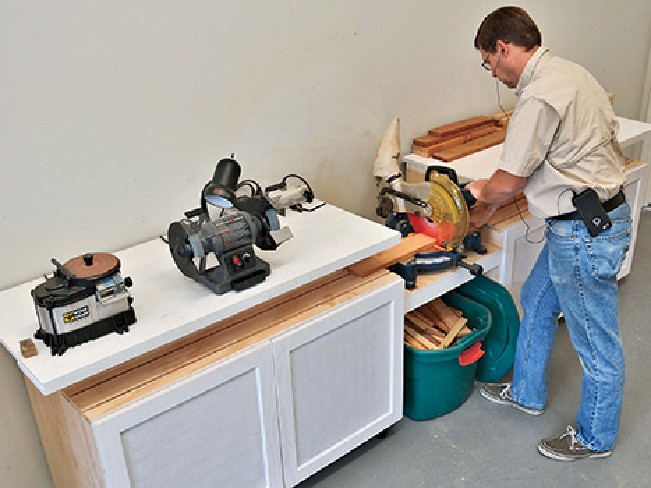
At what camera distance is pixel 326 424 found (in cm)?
247

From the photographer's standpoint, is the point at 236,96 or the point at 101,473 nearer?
the point at 101,473

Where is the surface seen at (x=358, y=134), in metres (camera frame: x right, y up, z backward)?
(0.15, 0.47, -3.02)

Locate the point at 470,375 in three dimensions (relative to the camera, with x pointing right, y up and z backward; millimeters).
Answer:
(611, -555, -2926)

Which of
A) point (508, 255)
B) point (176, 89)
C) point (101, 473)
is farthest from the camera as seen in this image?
point (508, 255)

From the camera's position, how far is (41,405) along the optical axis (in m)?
2.26

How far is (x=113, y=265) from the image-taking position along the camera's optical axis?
6.37 ft

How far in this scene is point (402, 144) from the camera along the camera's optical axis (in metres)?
3.23

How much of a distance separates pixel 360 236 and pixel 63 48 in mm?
1102

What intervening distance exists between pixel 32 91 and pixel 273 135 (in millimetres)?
919

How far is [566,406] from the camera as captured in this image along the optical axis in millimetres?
2948

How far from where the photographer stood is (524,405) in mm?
2912

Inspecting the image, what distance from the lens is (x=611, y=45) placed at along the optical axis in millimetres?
4034

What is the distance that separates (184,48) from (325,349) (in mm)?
1123

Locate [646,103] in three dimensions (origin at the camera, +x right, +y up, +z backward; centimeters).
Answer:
(209, 91, -450)

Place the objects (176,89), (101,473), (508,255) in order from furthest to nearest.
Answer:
(508,255) > (176,89) > (101,473)

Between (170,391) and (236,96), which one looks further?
(236,96)

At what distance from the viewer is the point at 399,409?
2.72 m

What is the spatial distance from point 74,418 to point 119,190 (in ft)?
2.61

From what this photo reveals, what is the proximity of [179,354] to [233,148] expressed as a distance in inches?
34.8

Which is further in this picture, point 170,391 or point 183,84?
point 183,84

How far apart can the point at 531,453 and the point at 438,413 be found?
40 centimetres

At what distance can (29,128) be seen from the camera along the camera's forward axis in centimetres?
213
